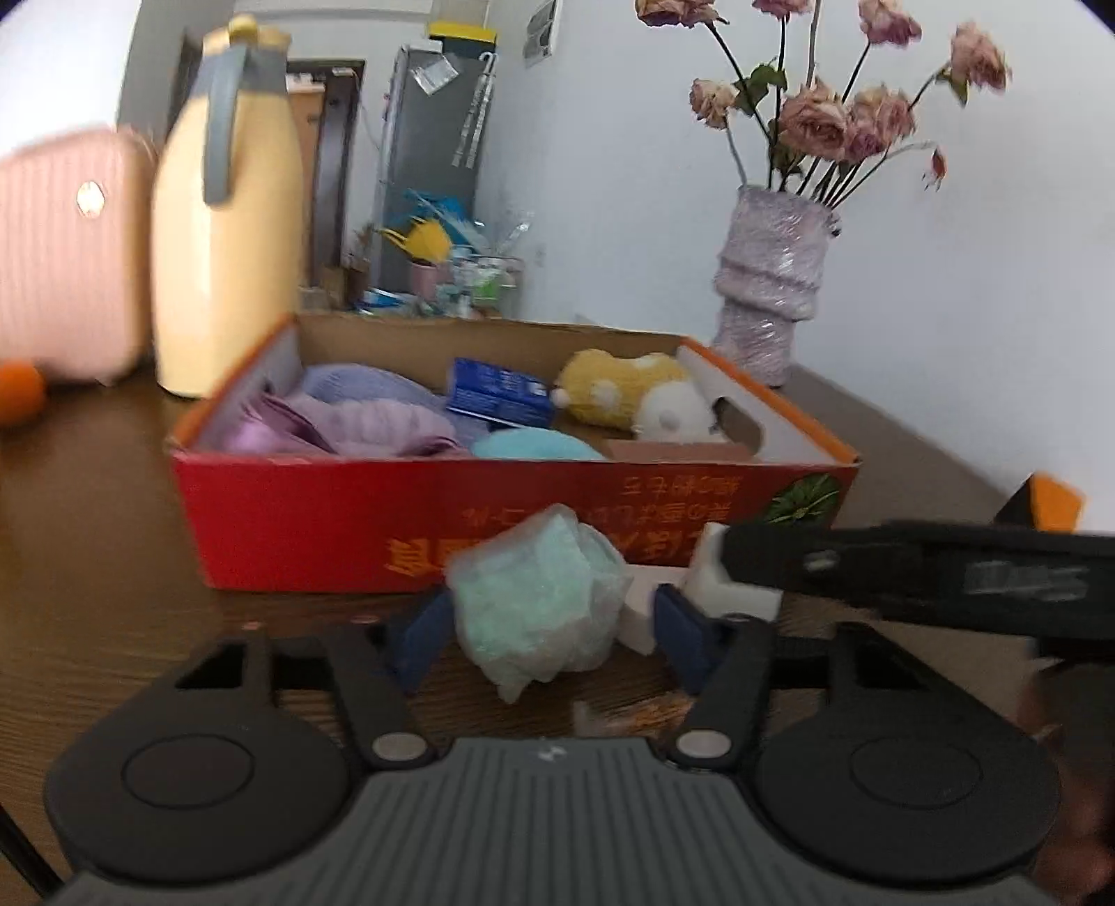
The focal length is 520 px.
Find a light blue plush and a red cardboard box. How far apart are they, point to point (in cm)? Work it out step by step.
Light blue plush: at (516, 442), depth ≈ 27.4 cm
Red cardboard box: at (277, 523), depth ≈ 18.0 cm
Difference across the image ≈ 9.4 cm
Depth difference = 27.4 − 18.0 = 9.4 cm
Total distance = √(difference across the image² + depth difference²) = √(9.4² + 9.4²) = 13.3 cm
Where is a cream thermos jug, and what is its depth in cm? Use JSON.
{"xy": [226, 218], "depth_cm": 29.9}
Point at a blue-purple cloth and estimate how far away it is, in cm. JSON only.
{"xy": [323, 382], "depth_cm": 30.1}
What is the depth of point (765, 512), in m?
0.242
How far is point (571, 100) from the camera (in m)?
1.529
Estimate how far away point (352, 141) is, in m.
3.594
